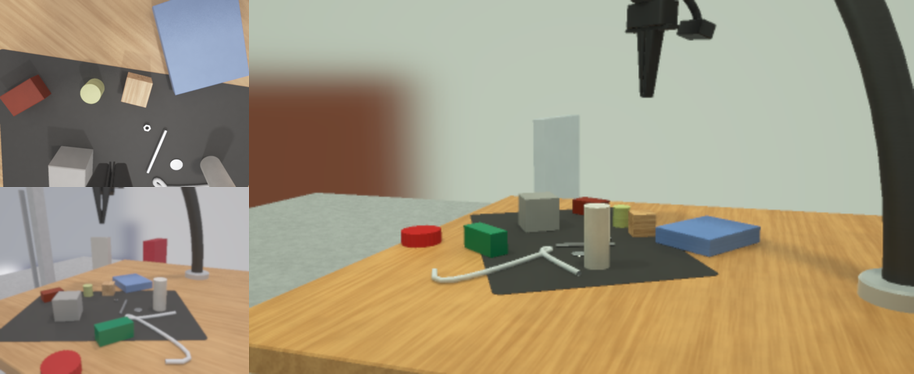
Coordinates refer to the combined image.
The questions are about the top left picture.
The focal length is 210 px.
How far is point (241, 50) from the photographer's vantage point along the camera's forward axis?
26.1cm

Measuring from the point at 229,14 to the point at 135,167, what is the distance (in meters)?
0.27

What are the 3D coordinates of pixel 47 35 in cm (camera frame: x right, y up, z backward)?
(-11.2, 8.4, -29.8)

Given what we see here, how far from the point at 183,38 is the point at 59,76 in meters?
0.19

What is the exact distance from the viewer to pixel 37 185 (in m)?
0.38

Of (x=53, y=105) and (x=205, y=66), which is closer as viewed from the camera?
(x=205, y=66)

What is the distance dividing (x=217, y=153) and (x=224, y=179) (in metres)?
0.06

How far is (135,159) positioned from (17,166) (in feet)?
0.70

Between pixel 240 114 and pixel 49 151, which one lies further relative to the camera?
pixel 49 151

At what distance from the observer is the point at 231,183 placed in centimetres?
27.9

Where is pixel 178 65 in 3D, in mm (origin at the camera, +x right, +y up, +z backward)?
(71, 37, -272)

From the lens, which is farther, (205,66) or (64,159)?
(64,159)

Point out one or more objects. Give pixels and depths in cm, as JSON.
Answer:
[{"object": "block", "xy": [137, 90], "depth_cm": 27.5}, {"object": "nut", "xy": [148, 128], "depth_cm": 32.7}, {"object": "box", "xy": [201, 42], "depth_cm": 26.1}, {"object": "cylinder", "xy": [92, 91], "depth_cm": 28.2}]

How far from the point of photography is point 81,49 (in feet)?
0.98

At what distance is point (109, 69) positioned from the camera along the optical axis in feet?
1.00

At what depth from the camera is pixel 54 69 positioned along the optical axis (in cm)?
31.1

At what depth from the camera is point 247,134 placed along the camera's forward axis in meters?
0.32

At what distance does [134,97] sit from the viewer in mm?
279
